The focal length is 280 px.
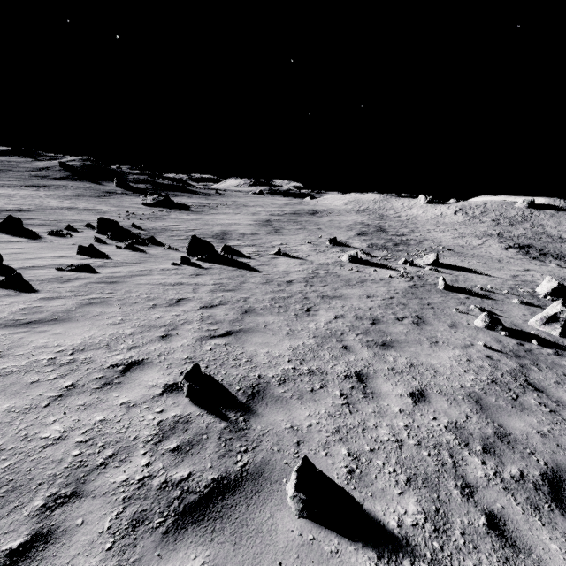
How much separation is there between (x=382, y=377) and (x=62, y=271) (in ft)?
39.3

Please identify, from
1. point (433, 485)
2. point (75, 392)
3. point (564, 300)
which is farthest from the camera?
point (564, 300)

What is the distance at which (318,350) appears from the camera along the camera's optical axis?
253 inches

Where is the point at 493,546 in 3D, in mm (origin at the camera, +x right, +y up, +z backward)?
(1955, -2450, -2635)

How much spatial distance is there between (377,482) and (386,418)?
130cm

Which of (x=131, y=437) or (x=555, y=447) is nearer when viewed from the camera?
(x=131, y=437)

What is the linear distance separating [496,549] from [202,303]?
769cm

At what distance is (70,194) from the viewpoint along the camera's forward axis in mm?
55719

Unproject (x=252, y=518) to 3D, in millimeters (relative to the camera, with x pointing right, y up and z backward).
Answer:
(-275, -2121, -2547)

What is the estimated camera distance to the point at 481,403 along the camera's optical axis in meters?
5.18

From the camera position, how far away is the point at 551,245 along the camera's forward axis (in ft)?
133

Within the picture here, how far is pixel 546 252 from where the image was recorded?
3609 cm

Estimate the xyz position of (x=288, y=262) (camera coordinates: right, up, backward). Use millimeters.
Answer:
(375, 1356, -18469)

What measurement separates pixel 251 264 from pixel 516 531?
15.0 m

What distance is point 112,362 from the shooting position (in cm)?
480

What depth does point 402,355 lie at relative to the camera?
6887 mm

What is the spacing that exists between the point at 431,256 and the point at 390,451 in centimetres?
2125

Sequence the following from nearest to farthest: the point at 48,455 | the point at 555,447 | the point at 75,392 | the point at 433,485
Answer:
the point at 48,455 < the point at 433,485 < the point at 75,392 < the point at 555,447

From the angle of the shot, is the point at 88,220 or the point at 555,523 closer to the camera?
the point at 555,523

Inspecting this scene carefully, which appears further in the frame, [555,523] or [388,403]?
[388,403]

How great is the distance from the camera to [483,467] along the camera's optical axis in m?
3.63

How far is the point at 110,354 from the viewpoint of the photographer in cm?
506

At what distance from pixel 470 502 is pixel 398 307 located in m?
8.49
